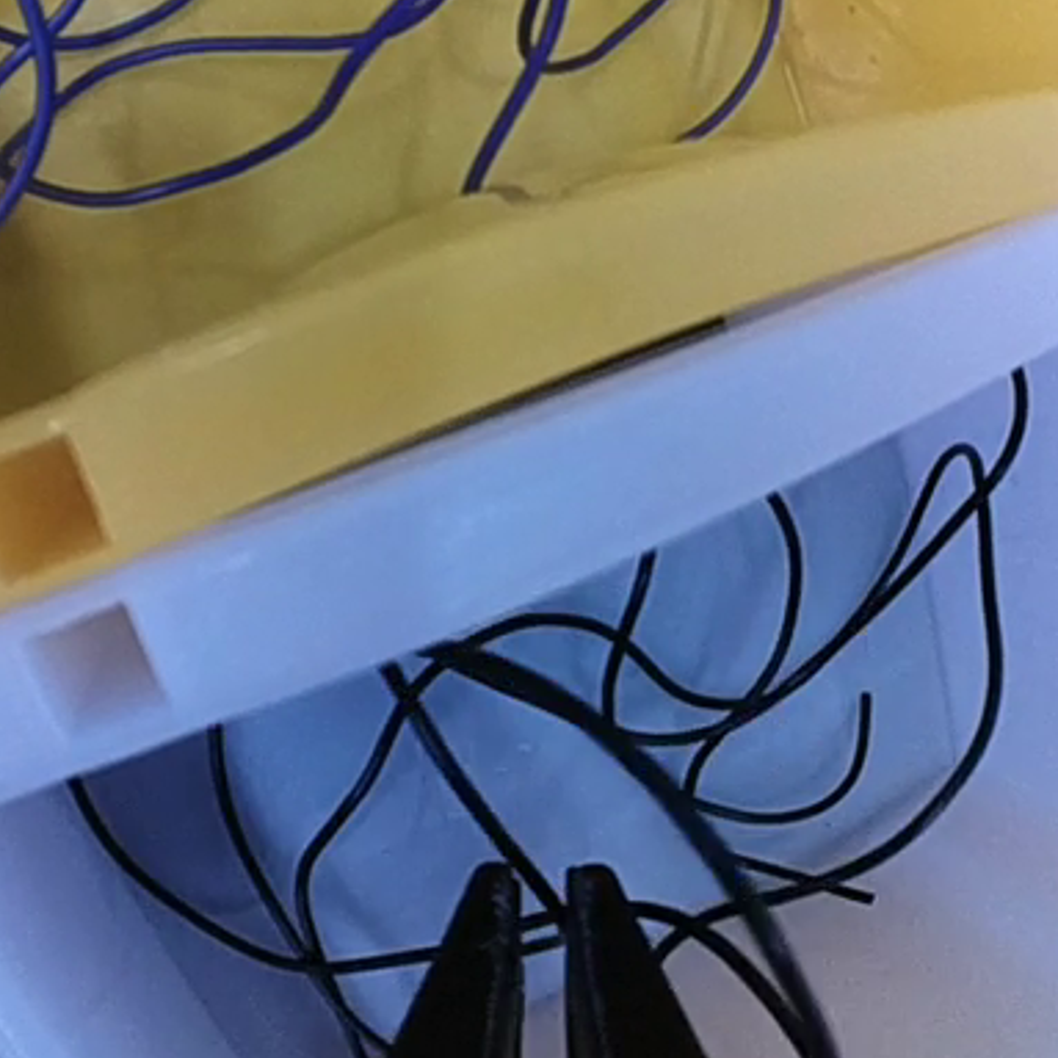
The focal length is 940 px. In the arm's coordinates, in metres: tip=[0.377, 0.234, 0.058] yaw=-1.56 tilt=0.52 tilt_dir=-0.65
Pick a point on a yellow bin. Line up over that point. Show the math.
Yellow bin: at (1015, 40)
Spot straight below the gripper: (445, 771)
Offset right in the image ≈ 0.060 m
Offset up in the image ≈ 0.099 m
Image right, in the arm's axes = (cos(yaw), sin(yaw)) = (cos(-1.56), sin(-1.56)) = (0.011, -1.000)
Image up, in the arm's axes = (-sin(yaw), cos(yaw)) = (1.000, 0.011)
Move = offset right × image right + offset up × image up = 0.060 × (0.011, -1.000) + 0.099 × (1.000, 0.011) = (0.100, -0.059) m
Goal = tip + move = (0.377, 0.234) + (0.100, -0.059) = (0.477, 0.175) m
Length of the move = √(0.100² + (-0.059)²) = 0.116 m
Lined up before moving (within 0.02 m)? 0.116 ≥ 0.02, so no
